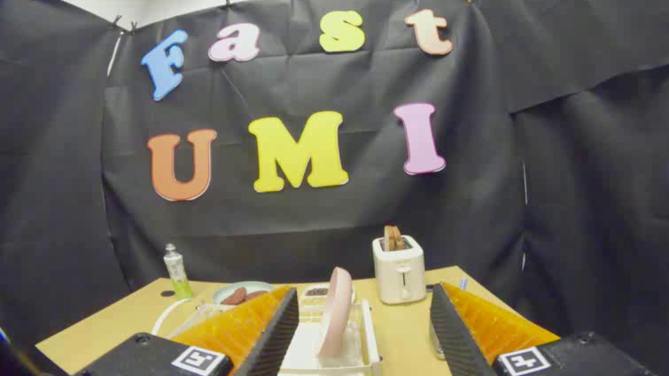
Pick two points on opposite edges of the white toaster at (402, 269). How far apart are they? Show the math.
Real span ~ 13.1 cm
Edge pixels: (374, 272), (424, 267)
Apparent span = sqrt((424 - 374)**2 + (272 - 267)**2) = 50 px
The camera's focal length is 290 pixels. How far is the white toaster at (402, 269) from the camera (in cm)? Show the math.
Depth = focal length * real span / apparent span = 290 * 13.1 / 50 = 76.0 cm
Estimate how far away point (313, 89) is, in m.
1.042
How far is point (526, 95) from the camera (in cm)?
96.7
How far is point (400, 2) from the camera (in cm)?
111.6
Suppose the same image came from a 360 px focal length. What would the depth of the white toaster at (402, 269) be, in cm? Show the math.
Depth = focal length * real span / apparent span = 360 * 13.1 / 50 = 94.3 cm
